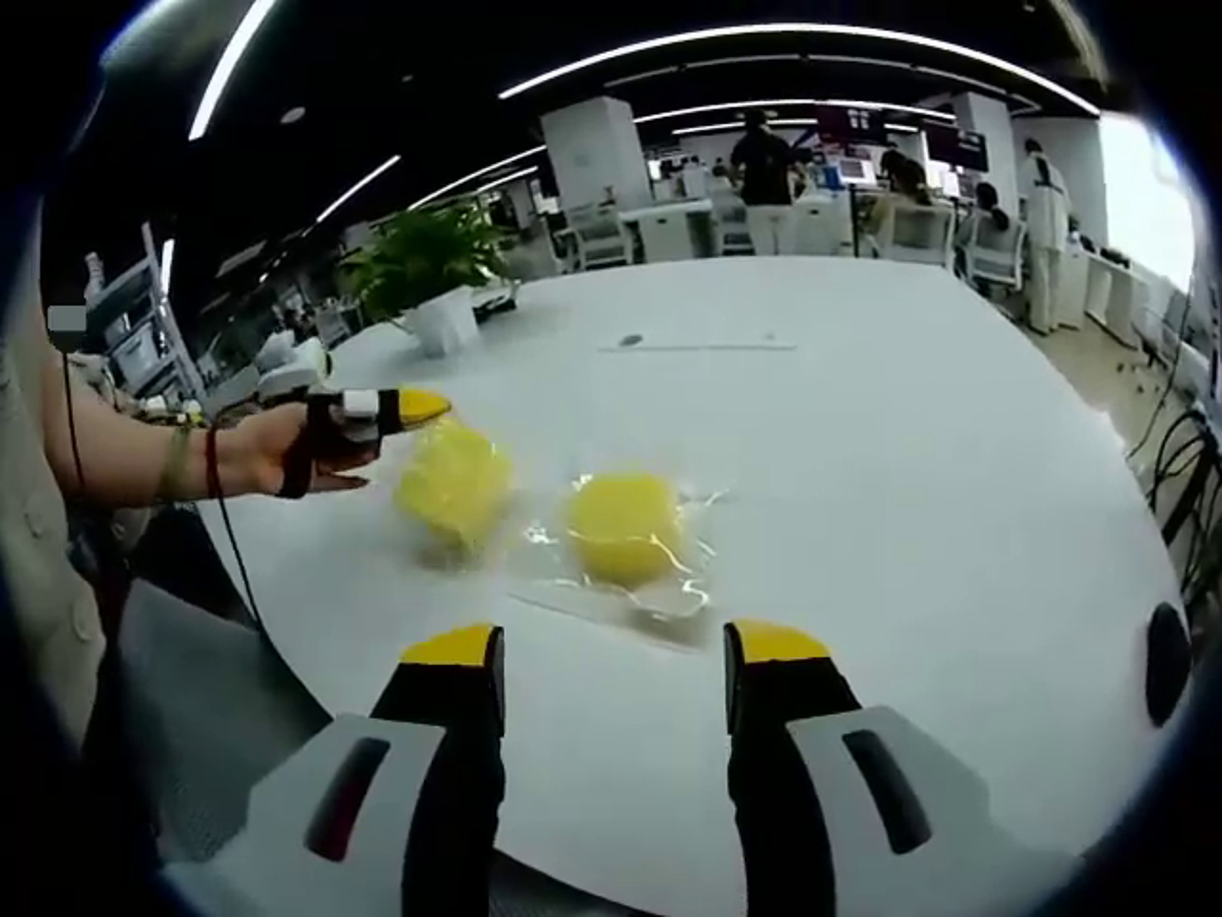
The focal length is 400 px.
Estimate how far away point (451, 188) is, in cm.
450.5
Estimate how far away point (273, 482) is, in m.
0.246
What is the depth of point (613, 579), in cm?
26.9
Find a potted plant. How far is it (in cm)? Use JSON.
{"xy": [426, 253], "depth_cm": 67.2}
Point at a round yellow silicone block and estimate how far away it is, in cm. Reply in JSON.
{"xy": [625, 514], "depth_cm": 26.7}
